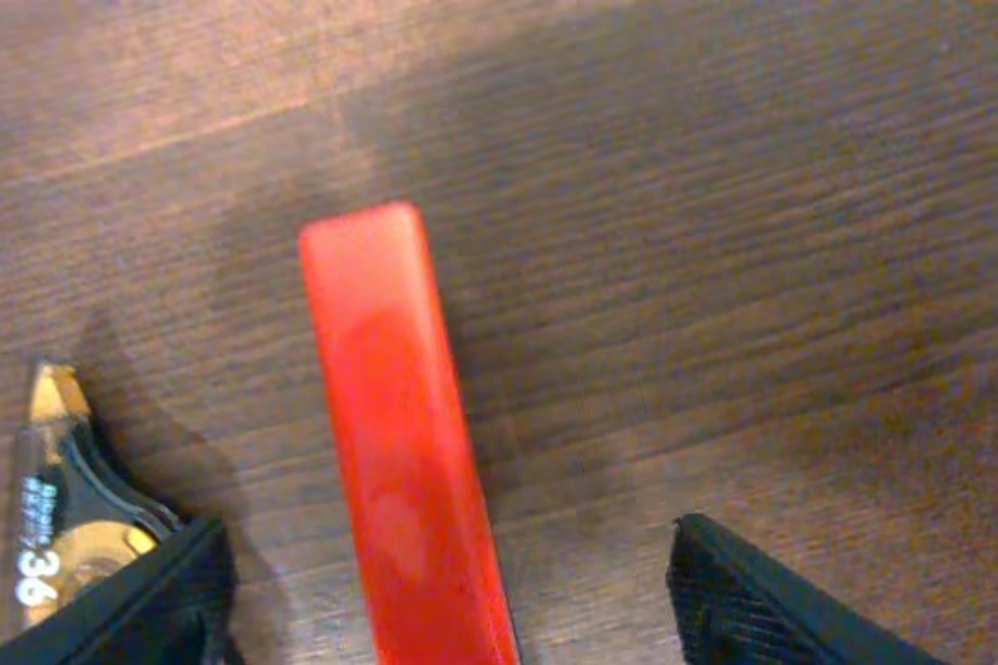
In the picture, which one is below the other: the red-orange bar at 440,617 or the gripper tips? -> The red-orange bar at 440,617.
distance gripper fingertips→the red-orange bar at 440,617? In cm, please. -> 1.1 cm.
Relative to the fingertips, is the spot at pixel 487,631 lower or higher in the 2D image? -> Lower.
